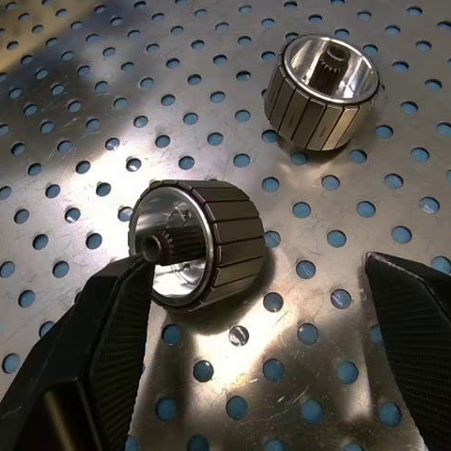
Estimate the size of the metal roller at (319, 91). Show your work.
Real size ≈ 3.4 cm
Edges: (295, 144), (342, 43)
Apparent size = √((342 − 295)² + (144 − 43)²) = 111 px
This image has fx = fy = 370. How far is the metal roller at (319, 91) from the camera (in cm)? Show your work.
Depth = focal length × real size / apparent size = 370 × 3.4 / 111 = 11.3 cm
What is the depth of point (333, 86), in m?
0.114
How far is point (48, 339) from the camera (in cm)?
6.6
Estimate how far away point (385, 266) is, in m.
0.094
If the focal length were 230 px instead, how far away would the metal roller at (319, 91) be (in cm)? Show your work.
Depth = focal length × real size / apparent size = 230 × 3.4 / 111 = 7.0 cm
